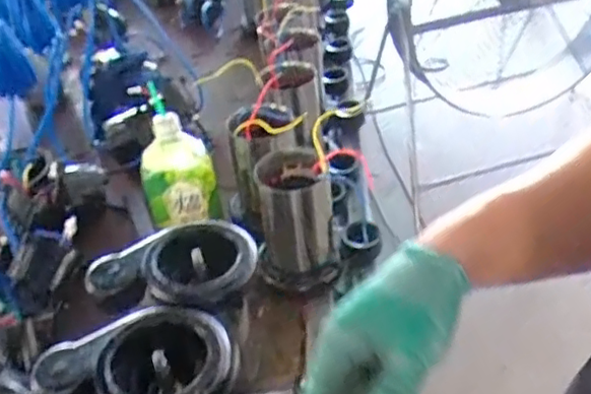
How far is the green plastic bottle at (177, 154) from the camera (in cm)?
83.3
